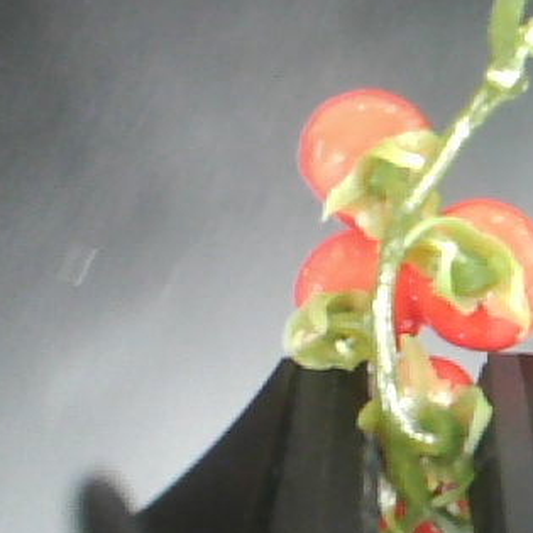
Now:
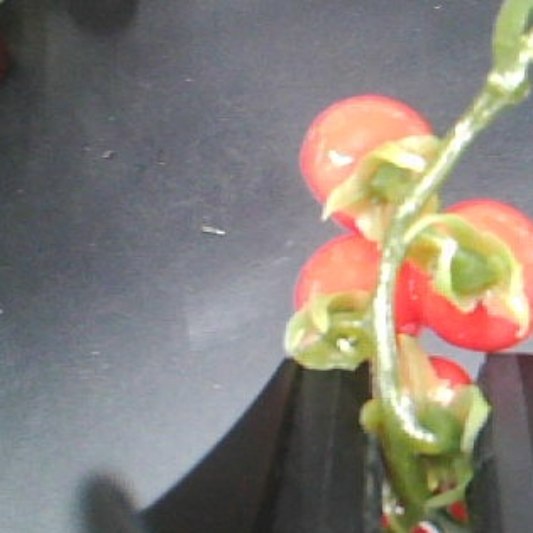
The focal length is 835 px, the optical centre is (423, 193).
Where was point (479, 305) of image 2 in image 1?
moved
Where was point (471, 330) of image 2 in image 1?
moved
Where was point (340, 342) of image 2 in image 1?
moved
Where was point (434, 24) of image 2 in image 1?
[348, 2]
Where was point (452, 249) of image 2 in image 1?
moved
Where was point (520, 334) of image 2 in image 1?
moved
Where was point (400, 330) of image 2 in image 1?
moved
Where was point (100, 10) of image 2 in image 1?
out of view
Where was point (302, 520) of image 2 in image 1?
on the gripper
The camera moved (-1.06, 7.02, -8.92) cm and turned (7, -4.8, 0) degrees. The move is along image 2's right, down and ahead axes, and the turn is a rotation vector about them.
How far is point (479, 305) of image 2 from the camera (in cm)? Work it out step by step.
Match in image 1: it moved, so can't triangulate
Depth ≈ 12.6 cm
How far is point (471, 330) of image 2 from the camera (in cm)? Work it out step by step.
Match in image 1: it moved, so can't triangulate
Depth ≈ 12.8 cm
